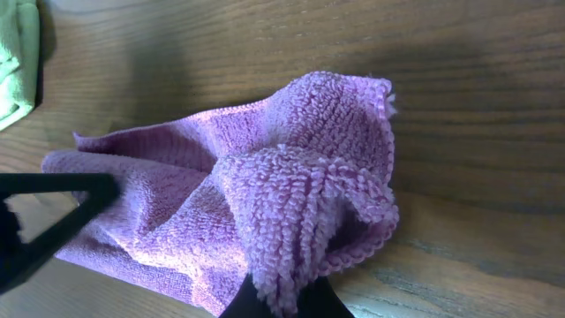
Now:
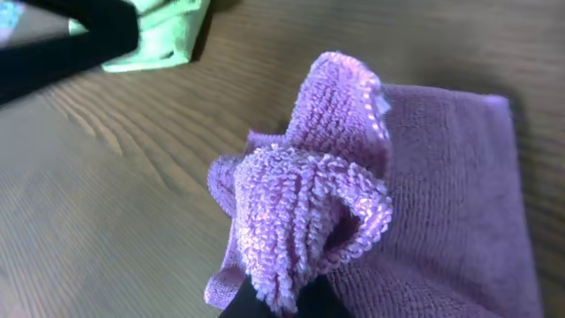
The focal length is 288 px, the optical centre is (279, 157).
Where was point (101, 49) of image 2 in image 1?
moved
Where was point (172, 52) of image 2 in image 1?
[16, 104]
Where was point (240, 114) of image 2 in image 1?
[71, 132]
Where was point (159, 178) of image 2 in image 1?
[38, 201]
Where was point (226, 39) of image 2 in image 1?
[54, 80]
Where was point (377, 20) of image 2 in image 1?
[125, 32]
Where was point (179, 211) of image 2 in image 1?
[53, 218]
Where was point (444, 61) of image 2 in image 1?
[157, 47]
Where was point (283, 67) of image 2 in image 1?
[86, 87]
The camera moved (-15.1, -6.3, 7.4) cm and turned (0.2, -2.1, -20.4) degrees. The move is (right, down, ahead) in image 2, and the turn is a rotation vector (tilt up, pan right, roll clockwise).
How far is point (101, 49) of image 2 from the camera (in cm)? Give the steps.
In image 1: it moved, so can't triangulate
Depth: about 8.9 cm
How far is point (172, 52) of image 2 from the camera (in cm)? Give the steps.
In image 1: (16, 104)
Lens distortion: small
Corrected for the turn = (16, 104) rotated by (-0.2, 2.1, 20.4) degrees = (68, 23)
Parallax in x = 68 - 172 = -104 px
Pixels from centre = 68 - 279 = -211 px
Depth = (focal length * move right - pixels from centre * move ahead) / parallax = (288 * (-15.1) - (-211) * 7.4) / (-104) = (-4348.8 - (-1561.4)) / (-104) = -2787.4 / (-104) = 26.8 cm
